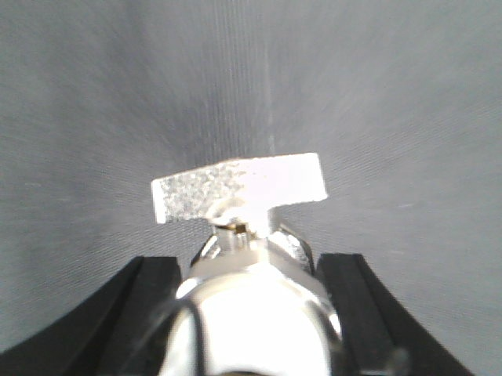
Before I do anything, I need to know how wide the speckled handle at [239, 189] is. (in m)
0.013 m

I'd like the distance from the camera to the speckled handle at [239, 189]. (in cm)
10.2 cm

